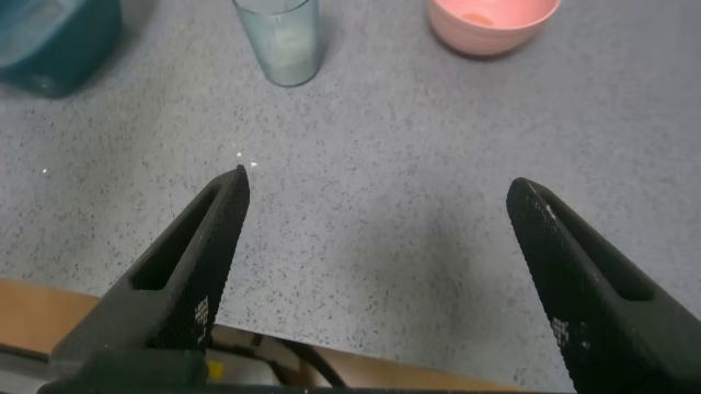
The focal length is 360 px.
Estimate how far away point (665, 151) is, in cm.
38.0
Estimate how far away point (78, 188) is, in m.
0.375
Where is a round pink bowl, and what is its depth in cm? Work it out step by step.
Pixel: (483, 26)
Endpoints: (433, 27), (540, 27)
Span in the image = 540 - 433 = 107 px
Actual span ≈ 11.1 cm
Depth = focal length · actual span / span in the image = 360 · 11.1 / 107 = 37.3 cm
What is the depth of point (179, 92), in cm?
42.1
